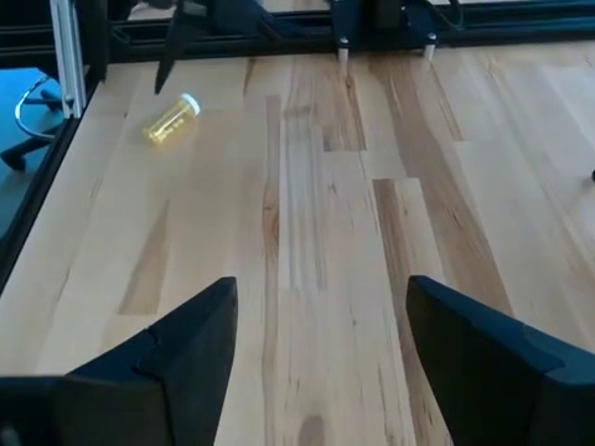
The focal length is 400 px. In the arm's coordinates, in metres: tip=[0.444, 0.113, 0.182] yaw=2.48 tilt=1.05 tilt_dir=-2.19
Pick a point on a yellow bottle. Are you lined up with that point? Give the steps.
Yellow bottle: pixel (170, 122)
Spot straight below the gripper: (325, 439)
Error right in the image: about -0.151 m
Error up in the image: about 0.300 m
Image right, in the arm's axes = (cos(yaw), sin(yaw)) = (cos(2.48), sin(2.48)) = (-0.789, 0.614)
Image up, in the arm's axes = (-sin(yaw), cos(yaw)) = (-0.614, -0.789)
Move = error right * image right + error up * image up = -0.151 * (-0.789, 0.614) + 0.300 * (-0.614, -0.789) = (-0.065, -0.329) m
Goal = tip + move = (0.444, 0.113) + (-0.065, -0.329) = (0.379, -0.216) m
Length of the move = sqrt((-0.065)^2 + (-0.329)^2) = 0.335 m
Lined up (within 0.02 m)? 0.335 >= 0.02, so no
